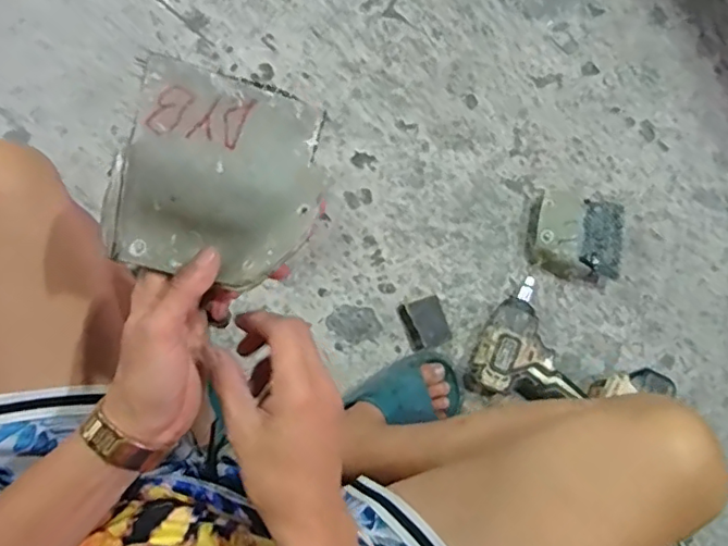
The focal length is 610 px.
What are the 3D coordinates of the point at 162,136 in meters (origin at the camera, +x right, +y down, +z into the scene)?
(-0.115, -0.078, 0.346)

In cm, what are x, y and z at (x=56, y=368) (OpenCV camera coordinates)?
(-23.9, 7.4, 47.1)

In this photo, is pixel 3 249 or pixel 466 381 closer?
pixel 3 249

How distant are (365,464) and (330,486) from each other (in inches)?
11.63

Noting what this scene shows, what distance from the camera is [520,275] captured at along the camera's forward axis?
2.952ft

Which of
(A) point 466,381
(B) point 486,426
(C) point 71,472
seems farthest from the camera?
(A) point 466,381

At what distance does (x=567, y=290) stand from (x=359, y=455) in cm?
41.5

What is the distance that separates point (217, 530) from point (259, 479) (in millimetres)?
144

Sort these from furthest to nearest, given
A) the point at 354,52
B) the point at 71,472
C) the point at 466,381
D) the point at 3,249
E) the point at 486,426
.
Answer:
1. the point at 354,52
2. the point at 466,381
3. the point at 486,426
4. the point at 3,249
5. the point at 71,472

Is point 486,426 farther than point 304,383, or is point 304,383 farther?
point 486,426

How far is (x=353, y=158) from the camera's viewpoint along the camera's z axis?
0.92 meters

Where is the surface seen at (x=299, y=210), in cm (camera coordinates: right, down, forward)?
(-3.8, -3.7, 36.1)

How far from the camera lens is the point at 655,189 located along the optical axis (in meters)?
0.93

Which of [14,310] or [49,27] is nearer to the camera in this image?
[14,310]

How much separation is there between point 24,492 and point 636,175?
0.88 meters

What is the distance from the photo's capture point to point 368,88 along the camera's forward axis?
944mm

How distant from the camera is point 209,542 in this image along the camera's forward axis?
0.46 meters

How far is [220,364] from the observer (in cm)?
38.0

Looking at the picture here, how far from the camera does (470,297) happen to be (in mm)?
892

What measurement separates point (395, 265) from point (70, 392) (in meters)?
0.52

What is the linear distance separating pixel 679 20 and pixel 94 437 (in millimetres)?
1033

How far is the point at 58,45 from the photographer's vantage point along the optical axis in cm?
96.0

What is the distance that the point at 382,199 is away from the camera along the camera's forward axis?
0.91 m
